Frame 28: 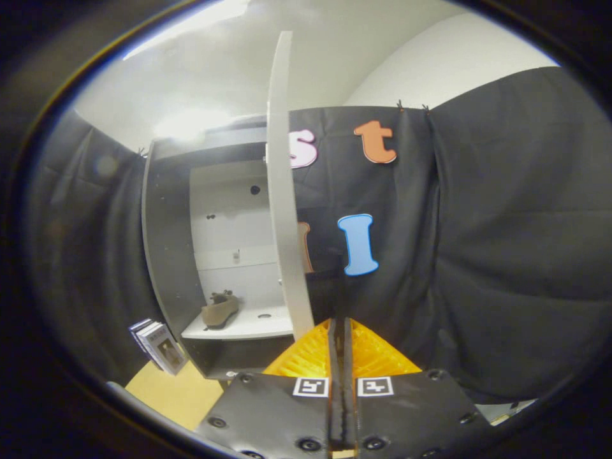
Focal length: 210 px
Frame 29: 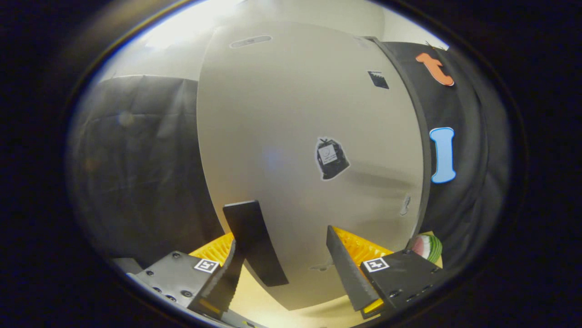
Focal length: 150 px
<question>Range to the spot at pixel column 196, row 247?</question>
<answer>~571 millimetres</answer>
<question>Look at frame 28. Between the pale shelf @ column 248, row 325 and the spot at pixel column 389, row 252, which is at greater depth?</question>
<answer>the spot at pixel column 389, row 252</answer>
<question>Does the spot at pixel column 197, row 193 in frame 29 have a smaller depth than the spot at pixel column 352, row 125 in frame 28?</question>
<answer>yes</answer>
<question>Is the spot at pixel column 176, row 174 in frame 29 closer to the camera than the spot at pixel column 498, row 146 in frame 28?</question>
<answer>no</answer>
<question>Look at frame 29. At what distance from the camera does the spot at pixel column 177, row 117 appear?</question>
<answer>~533 millimetres</answer>
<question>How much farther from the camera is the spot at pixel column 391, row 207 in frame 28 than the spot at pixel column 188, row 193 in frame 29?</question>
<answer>179 millimetres</answer>
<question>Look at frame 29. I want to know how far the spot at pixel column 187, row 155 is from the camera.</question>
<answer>~608 millimetres</answer>
